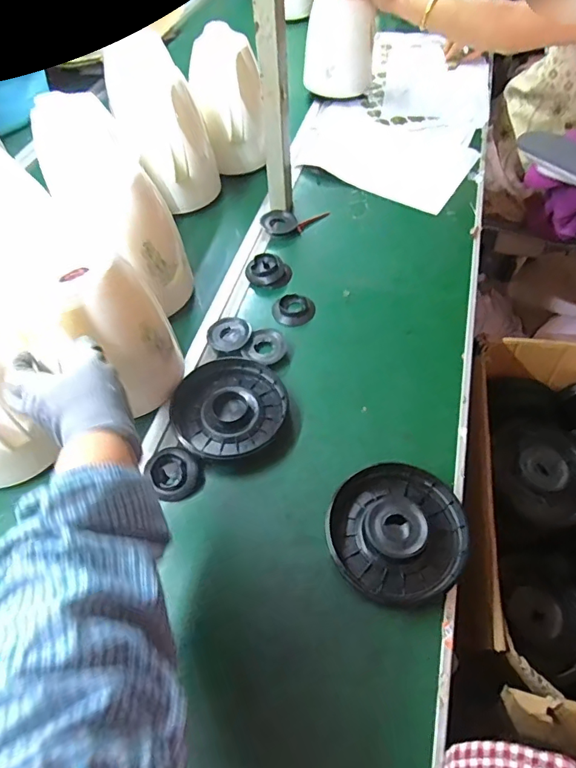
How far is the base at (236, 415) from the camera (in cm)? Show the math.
Edge pixels: (168, 409), (289, 409)
Physical size: about 15.1 cm
Size in pixels = 289 - 168 = 121 px
Focal length: about 470 px
Distance = focal length * physical size / size in pixels = 470 * 15.1 / 121 = 58.7 cm
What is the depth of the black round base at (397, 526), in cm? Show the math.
Edge pixels: (397, 462), (397, 608)
Physical size: about 15.2 cm
Size in pixels = 608 - 462 = 146 px
Distance = focal length * physical size / size in pixels = 470 * 15.2 / 146 = 48.9 cm
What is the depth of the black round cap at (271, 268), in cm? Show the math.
Edge pixels: (245, 271), (292, 271)
Physical size: about 7.3 cm
Size in pixels = 292 - 245 = 47 px
Distance = focal length * physical size / size in pixels = 470 * 7.3 / 47 = 73.0 cm
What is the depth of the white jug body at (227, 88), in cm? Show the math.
Edge pixels: (209, 22), (248, 174)
Physical size: about 27.1 cm
Size in pixels = sqrt((248 - 209)^2 + (174 - 22)^2) = 157 px
Distance = focal length * physical size / size in pixels = 470 * 27.1 / 157 = 81.1 cm
